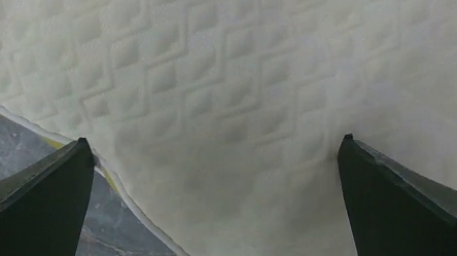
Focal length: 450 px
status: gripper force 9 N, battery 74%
1. how far is the point at (280, 5) away from the gripper tips
Report lengths in inches. Digits only.
2.2
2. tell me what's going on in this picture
a pale, quilted piece of fabric with a zigzag pattern fills most of the view. two dark gripper fingers poke in from the lower left and right, and a bit of dark grey surface shows in the lower left corner.
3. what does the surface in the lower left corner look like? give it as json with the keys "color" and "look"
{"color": "dark grey", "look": "mottled, a bit like stone"}
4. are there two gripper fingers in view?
yes, there's one on the left and one on the right.
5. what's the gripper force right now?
the gripper force is 9 N.
